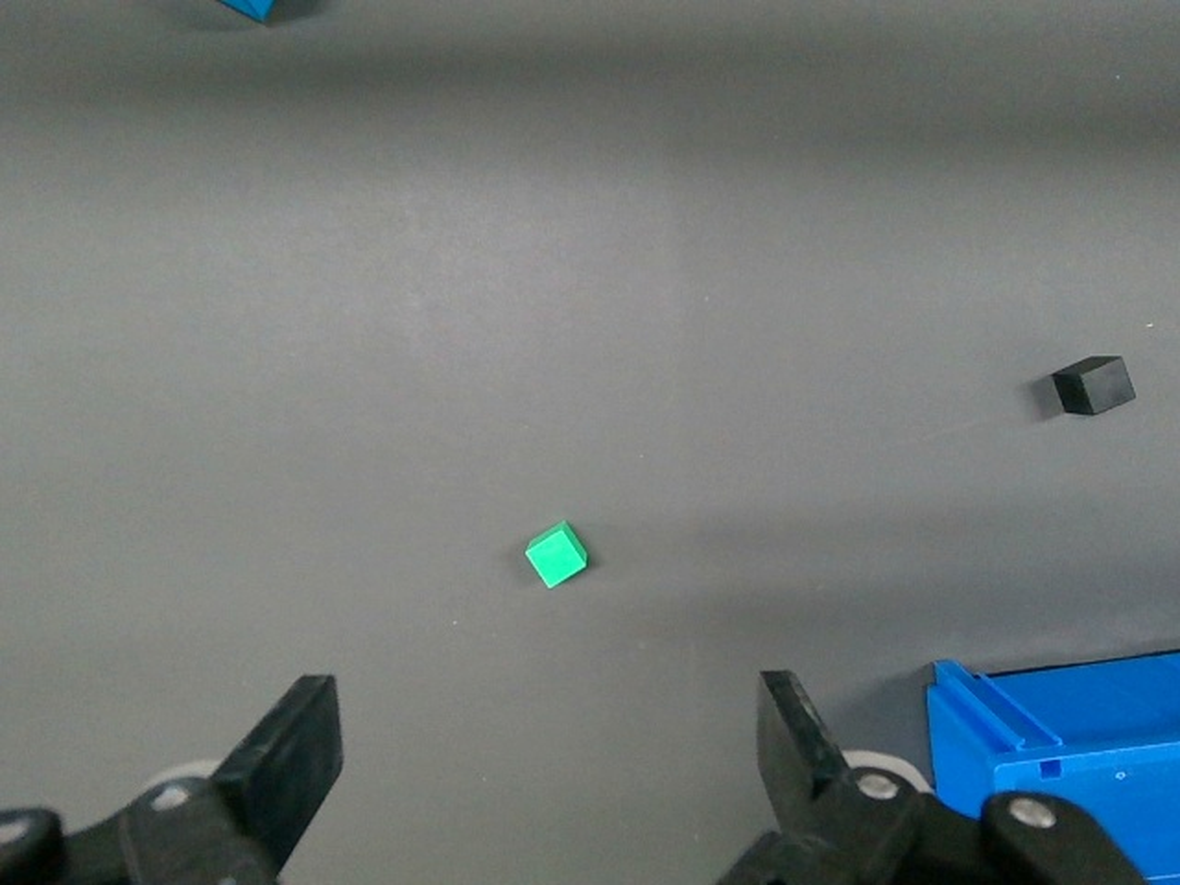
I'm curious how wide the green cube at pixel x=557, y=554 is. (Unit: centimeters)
4.3 centimeters.
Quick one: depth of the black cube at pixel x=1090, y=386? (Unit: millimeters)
547 millimeters.
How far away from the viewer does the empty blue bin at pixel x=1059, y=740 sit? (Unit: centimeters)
49.8 centimeters.
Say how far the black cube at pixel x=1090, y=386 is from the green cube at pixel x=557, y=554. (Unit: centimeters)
43.4 centimeters.
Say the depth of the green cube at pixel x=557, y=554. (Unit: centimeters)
56.9 centimeters.
